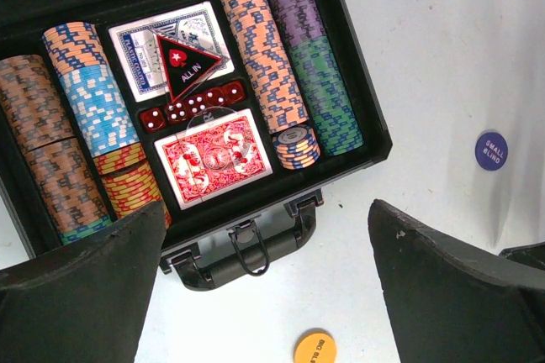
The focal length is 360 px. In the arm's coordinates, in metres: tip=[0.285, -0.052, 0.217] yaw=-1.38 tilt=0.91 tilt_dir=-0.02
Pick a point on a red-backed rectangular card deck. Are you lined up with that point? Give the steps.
Red-backed rectangular card deck: pixel (213, 156)
Where the gripper would land if lowered straight down: (214, 184)
Gap right in the picture ~ -0.001 m
Gap up in the picture ~ 0.026 m
Picture right, in the arm's axes = (cos(yaw), sin(yaw)) = (cos(-1.38), sin(-1.38)) = (0.190, -0.982)
Picture up, in the arm's axes = (-sin(yaw), cos(yaw)) = (0.982, 0.190)
Move = gap right * picture right + gap up * picture up = -0.001 * (0.190, -0.982) + 0.026 * (0.982, 0.190) = (0.025, 0.006) m
Target = tip + move = (0.285, -0.052) + (0.025, 0.006) = (0.310, -0.046) m
Distance to move = sqrt(0.025**2 + 0.006**2) = 0.026 m
Lined up (within 0.02 m)? 0.026 >= 0.02, so no
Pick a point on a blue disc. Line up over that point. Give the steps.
Blue disc: pixel (490, 148)
Where the gripper would land if lowered straight down: (214, 184)
Gap right in the picture ~ 0.340 m
Gap up in the picture ~ 0.038 m
Picture right, in the arm's axes = (cos(yaw), sin(yaw)) = (cos(-1.38), sin(-1.38)) = (0.190, -0.982)
Picture up, in the arm's axes = (-sin(yaw), cos(yaw)) = (0.982, 0.190)
Move = gap right * picture right + gap up * picture up = 0.340 * (0.190, -0.982) + 0.038 * (0.982, 0.190) = (0.102, -0.327) m
Target = tip + move = (0.285, -0.052) + (0.102, -0.327) = (0.387, -0.379) m
Distance to move = sqrt(0.102**2 + (-0.327)**2) = 0.343 m
Lined up already (within 0.02 m)? 0.343 >= 0.02, so no
